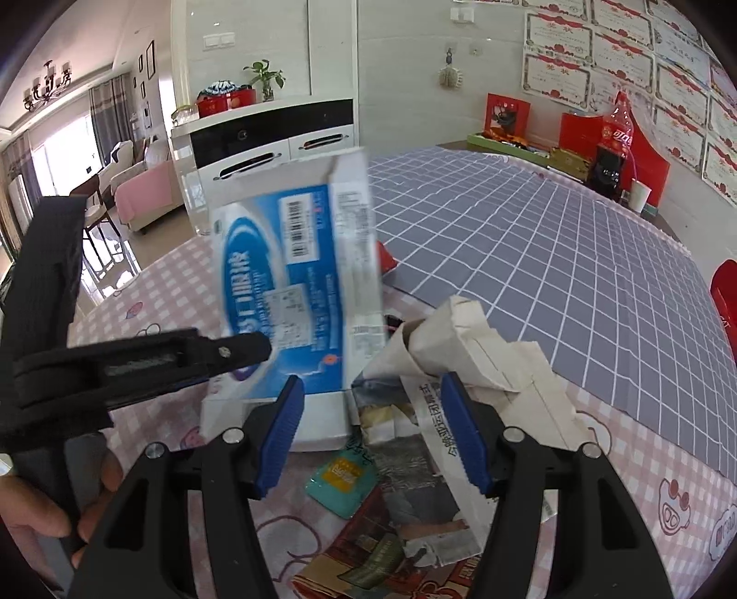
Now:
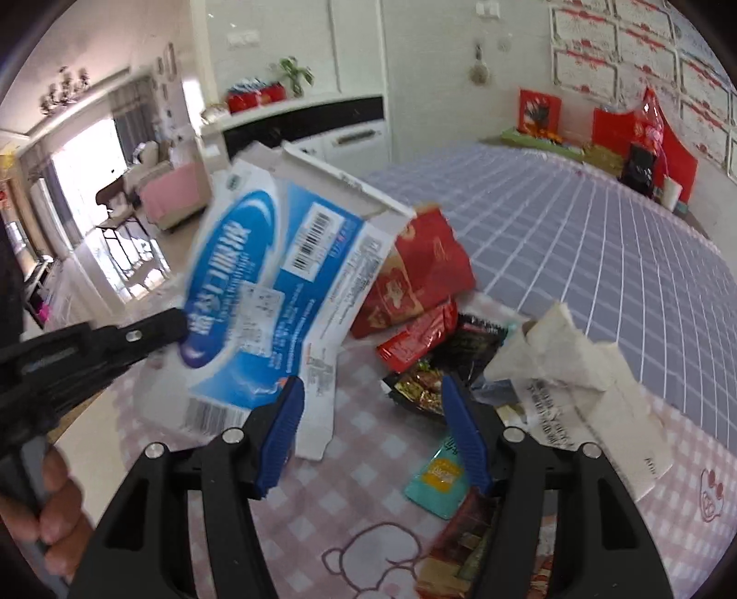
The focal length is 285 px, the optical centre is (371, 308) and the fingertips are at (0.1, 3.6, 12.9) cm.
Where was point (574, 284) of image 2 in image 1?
[513, 285]
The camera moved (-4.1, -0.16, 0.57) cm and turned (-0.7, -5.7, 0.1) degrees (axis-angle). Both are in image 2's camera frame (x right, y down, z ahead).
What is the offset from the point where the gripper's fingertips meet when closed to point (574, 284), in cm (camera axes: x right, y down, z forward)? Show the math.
Match in image 1: (513, 285)
Lens distortion: too large to triangulate
Depth ≈ 23.7 cm
Right of the camera ≈ 20.9 cm
Down from the camera ≈ -2.5 cm
Offset = (right, down, depth) − fingertips = (20.9, -2.5, 23.7) − (0.1, 3.6, 12.9) = (20.8, -6.1, 10.8) cm
Is that point where the fingertips would close? no
